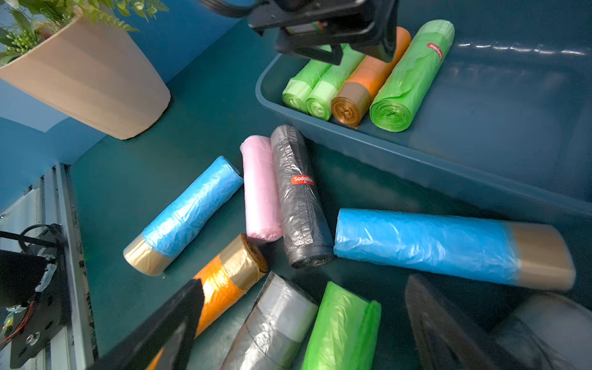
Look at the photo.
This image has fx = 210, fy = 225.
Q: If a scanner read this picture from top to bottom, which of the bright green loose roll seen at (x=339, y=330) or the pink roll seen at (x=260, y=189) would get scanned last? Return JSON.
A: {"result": "the bright green loose roll"}
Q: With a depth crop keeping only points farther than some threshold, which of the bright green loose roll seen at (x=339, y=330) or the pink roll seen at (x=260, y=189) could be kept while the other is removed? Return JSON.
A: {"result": "the pink roll"}
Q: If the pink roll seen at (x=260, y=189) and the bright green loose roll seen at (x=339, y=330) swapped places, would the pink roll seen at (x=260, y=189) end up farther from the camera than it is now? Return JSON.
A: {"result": "no"}
